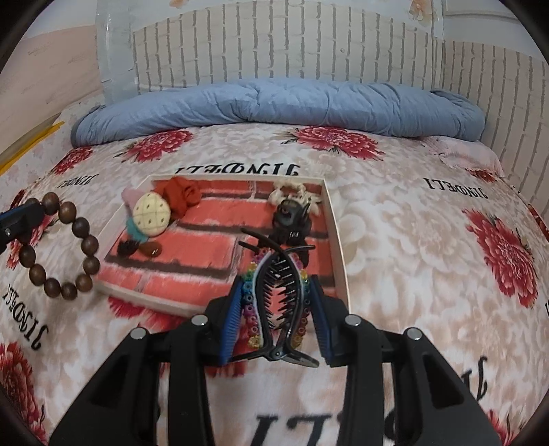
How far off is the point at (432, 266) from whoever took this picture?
236 mm
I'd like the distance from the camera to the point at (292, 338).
93 mm
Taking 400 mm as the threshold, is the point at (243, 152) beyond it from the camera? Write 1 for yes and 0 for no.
1
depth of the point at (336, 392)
141 mm
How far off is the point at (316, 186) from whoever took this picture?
351 mm
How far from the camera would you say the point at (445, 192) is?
386 mm
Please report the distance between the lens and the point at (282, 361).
170 mm
